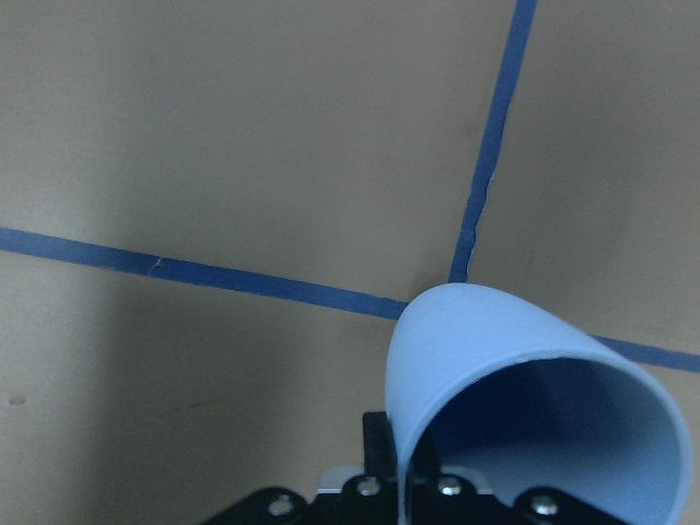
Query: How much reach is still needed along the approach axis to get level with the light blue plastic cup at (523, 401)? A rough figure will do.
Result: 0.04 meters
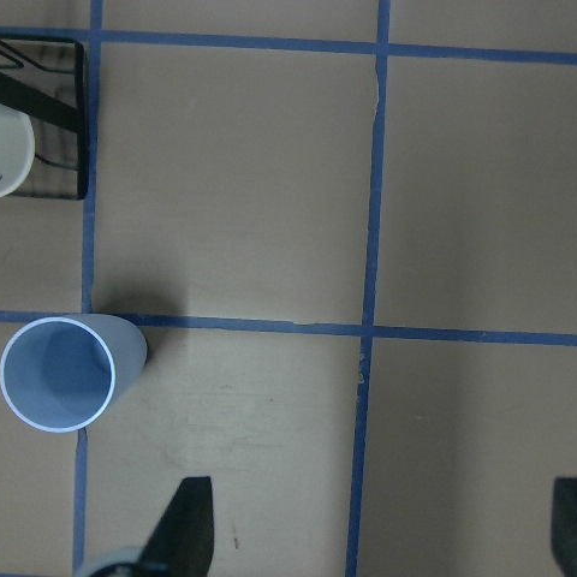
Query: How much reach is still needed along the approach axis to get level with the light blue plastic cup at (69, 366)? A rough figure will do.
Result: 0.29 meters
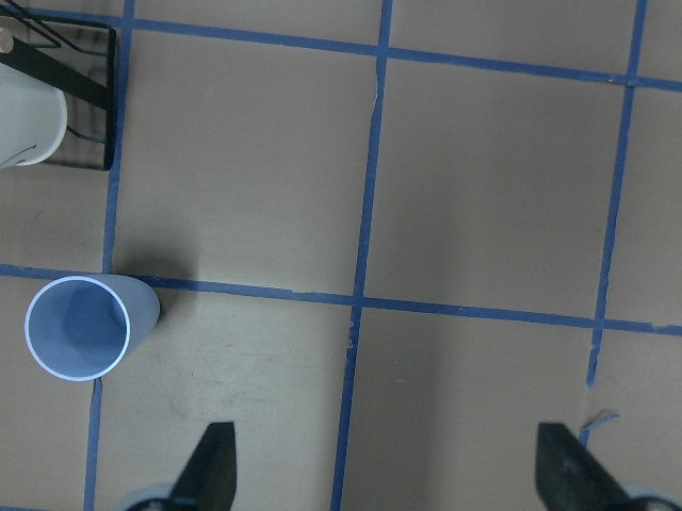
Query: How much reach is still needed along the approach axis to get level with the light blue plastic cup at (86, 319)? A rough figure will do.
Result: 0.28 meters
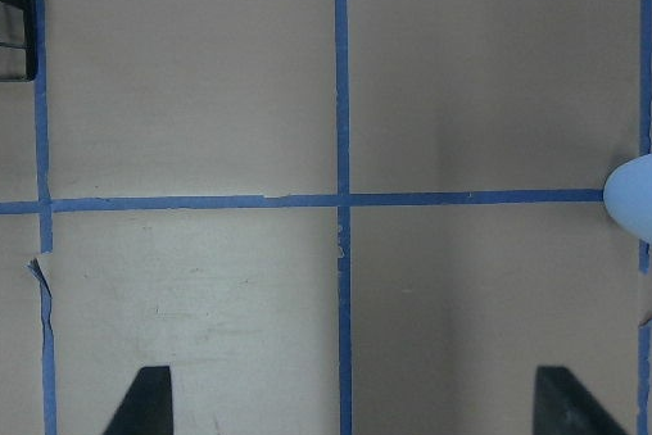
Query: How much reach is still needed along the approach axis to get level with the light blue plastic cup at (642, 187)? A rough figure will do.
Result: 0.25 meters
